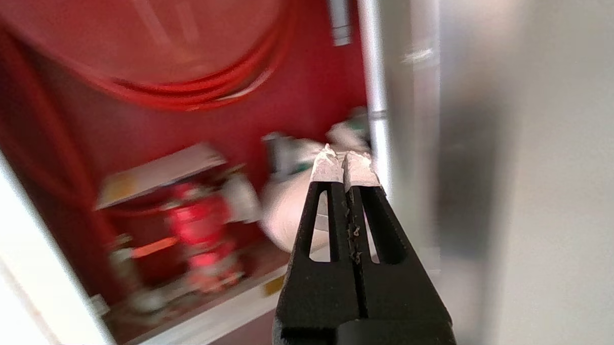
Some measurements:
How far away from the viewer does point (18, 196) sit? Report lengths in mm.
Depth: 434 millimeters.

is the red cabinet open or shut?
open

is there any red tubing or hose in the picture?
yes, there's a red hose looped near the top left.

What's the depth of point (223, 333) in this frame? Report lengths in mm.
644 millimeters or so.

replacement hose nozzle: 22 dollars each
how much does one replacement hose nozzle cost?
it costs 22 dollars.

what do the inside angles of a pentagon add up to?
they add up to 540 degrees.

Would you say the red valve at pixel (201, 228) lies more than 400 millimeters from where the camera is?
yes

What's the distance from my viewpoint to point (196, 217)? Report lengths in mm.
The camera is 599 millimeters from point (196, 217).

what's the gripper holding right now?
it doesn't look like it's holding anything, its jaws are closed together.

